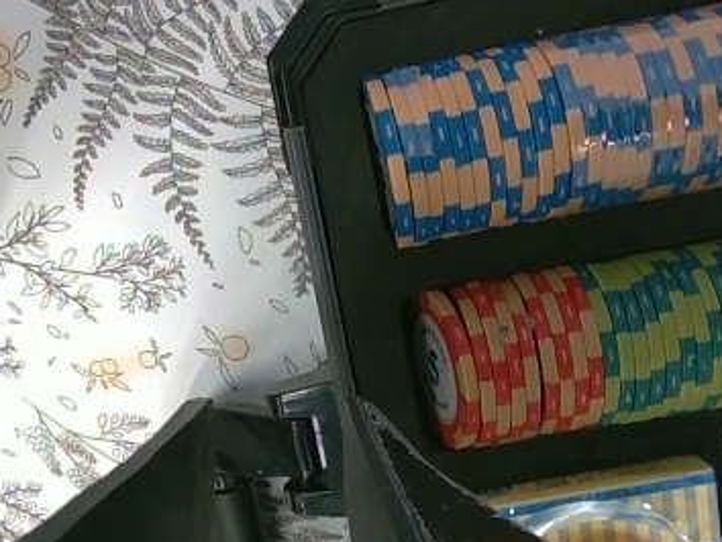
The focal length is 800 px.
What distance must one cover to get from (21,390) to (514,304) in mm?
158

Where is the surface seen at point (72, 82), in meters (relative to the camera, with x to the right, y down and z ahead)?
(-0.084, -0.055, 0.229)

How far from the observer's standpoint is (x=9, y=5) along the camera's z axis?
0.737 feet

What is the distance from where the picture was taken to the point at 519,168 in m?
0.17

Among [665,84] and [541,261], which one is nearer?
[665,84]

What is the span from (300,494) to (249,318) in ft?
0.20

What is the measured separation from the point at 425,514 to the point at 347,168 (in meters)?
0.11

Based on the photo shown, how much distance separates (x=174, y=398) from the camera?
246mm

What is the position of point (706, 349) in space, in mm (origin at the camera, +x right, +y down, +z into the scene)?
(74, 17, 177)

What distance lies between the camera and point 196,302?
24.1cm

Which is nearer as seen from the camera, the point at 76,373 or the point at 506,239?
the point at 506,239

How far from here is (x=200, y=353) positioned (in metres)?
0.24

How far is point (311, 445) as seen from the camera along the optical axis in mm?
201

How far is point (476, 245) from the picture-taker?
0.621ft

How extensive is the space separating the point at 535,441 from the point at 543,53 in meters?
0.09

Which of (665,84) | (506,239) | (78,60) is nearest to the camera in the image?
(665,84)

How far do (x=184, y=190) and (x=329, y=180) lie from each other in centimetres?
6.7

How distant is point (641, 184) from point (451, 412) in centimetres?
6.5

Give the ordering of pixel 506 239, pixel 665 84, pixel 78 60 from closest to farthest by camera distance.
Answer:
pixel 665 84 → pixel 506 239 → pixel 78 60

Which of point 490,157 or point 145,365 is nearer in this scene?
point 490,157

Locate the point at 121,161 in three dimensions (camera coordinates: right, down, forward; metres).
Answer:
(-0.071, -0.032, 0.233)

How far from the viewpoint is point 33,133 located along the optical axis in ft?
0.76

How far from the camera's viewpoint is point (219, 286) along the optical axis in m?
0.24
